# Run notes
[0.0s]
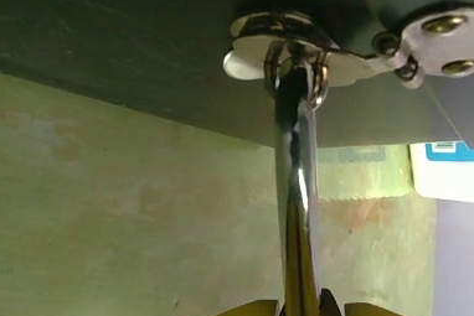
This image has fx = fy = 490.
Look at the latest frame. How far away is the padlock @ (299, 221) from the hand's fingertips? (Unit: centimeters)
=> 2.9
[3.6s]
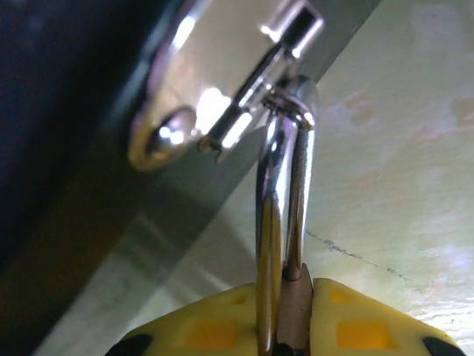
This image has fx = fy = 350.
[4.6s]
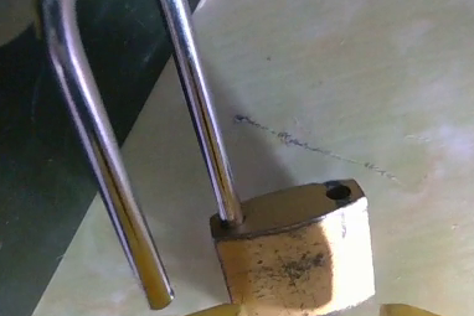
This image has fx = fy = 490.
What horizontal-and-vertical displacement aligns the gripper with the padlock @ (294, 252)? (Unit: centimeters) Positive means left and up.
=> [+0.3, +1.1]
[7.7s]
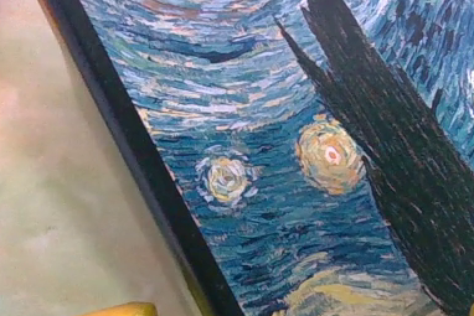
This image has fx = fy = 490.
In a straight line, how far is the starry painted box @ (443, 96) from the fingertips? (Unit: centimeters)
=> 5.5
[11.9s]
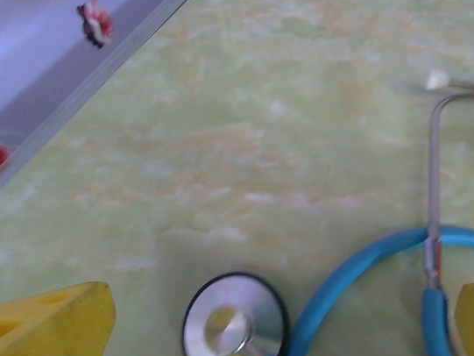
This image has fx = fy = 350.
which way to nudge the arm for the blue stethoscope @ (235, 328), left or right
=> left
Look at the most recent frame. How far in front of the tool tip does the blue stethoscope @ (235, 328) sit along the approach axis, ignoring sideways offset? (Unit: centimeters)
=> 1.7
